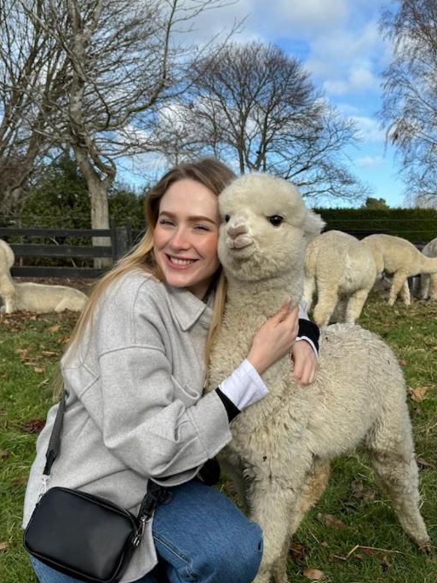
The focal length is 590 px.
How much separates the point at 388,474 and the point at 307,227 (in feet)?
4.23

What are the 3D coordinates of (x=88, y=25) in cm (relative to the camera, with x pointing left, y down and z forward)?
(311, -630, 1469)

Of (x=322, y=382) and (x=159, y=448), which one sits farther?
(x=322, y=382)

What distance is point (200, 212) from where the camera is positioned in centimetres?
207

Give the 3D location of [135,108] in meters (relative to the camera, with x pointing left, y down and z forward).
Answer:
(2.06, -4.48, 14.99)

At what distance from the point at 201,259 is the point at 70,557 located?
105 centimetres

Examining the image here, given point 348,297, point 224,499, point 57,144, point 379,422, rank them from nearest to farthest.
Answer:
point 224,499 < point 379,422 < point 348,297 < point 57,144

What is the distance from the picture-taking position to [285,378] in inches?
87.3

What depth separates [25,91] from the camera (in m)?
14.6

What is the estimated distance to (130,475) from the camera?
188cm

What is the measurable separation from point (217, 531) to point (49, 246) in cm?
1186

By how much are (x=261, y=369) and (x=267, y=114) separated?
2507 cm

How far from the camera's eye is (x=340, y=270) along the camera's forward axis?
26.0 feet

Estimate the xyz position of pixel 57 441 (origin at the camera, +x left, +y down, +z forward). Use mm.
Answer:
(549, 512, 1971)

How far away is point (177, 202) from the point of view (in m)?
2.09

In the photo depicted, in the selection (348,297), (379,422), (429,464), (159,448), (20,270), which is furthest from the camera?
(20,270)

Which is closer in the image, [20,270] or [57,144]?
[20,270]

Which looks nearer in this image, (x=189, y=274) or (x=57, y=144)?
(x=189, y=274)

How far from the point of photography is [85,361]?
199 centimetres

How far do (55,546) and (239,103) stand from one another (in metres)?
25.5

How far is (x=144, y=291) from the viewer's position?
199cm

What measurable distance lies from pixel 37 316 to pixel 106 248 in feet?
11.6

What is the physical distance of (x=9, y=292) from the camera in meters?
10.2
